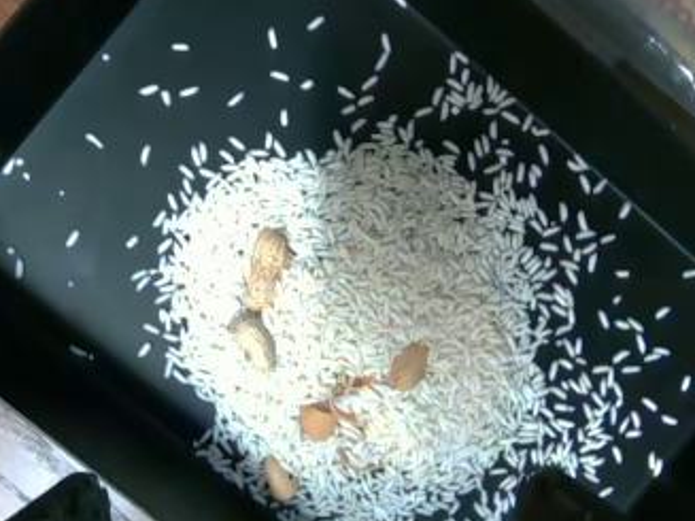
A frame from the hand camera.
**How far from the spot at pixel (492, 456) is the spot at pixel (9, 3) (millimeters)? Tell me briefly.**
Just about 230 mm.

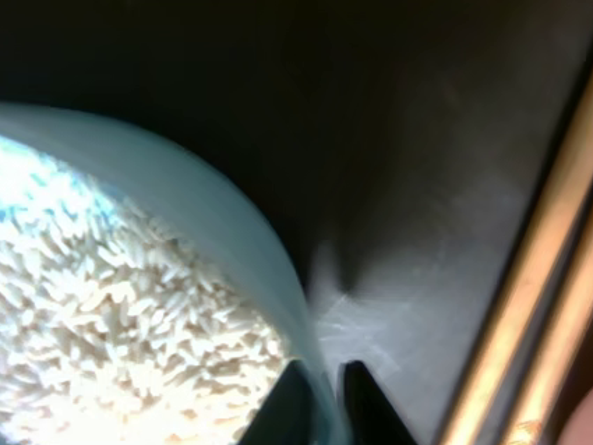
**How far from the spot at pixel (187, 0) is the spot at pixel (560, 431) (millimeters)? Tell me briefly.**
Just about 139 mm.

